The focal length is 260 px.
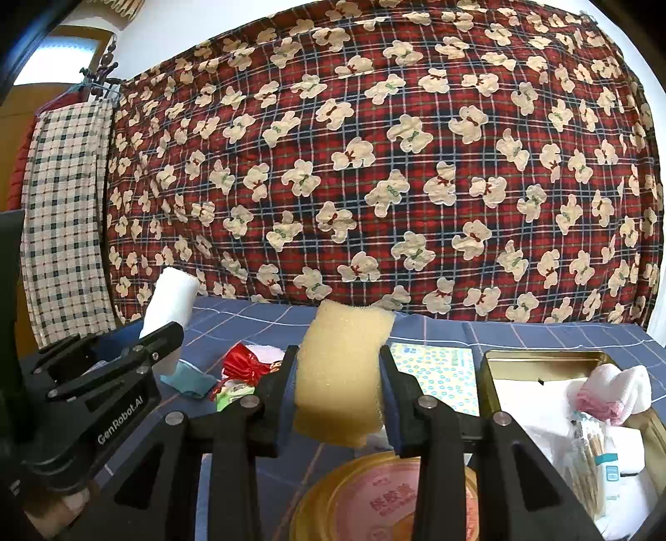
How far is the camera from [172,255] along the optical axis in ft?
2.035

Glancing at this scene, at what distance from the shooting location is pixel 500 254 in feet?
1.289

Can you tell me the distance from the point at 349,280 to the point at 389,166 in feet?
0.718

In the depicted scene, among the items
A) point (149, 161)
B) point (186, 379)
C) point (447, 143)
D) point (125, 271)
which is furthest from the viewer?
point (125, 271)

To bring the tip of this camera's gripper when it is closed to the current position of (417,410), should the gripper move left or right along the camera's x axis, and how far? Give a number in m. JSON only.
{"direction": "right", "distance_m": 0.024}

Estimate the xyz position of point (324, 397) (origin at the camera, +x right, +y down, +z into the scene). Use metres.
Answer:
(-0.005, 0.043, 0.093)

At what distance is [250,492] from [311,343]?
0.244ft

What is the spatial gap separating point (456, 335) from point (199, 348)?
0.409 m

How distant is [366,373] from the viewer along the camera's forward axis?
0.101 metres

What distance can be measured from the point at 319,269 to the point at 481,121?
0.410 meters

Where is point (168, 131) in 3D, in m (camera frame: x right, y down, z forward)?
(-0.444, -0.411, 0.476)

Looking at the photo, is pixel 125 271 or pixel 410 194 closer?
pixel 410 194

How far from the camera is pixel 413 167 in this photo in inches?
14.88

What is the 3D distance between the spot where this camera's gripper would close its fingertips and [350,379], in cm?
3.1

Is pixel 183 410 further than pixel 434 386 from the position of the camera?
Yes

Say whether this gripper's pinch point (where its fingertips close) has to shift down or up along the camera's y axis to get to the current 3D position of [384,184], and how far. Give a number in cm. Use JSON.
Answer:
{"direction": "up", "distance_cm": 20.8}

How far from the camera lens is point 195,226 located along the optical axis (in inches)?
20.64

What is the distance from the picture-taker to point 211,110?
44.7 centimetres

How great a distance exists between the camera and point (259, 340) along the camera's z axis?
0.381 m

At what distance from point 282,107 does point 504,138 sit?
426 millimetres

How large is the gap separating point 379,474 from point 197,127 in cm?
68.7

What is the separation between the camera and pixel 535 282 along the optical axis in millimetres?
389

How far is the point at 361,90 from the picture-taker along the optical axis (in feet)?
1.205

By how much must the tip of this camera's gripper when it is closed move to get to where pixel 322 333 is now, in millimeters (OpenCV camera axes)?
(-7, -15, -14)

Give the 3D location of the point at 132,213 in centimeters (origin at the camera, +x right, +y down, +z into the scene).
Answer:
(-64.8, -23.4, 59.8)

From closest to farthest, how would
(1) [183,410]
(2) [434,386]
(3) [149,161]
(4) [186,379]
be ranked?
(2) [434,386], (1) [183,410], (4) [186,379], (3) [149,161]

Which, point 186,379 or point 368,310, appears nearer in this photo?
point 368,310
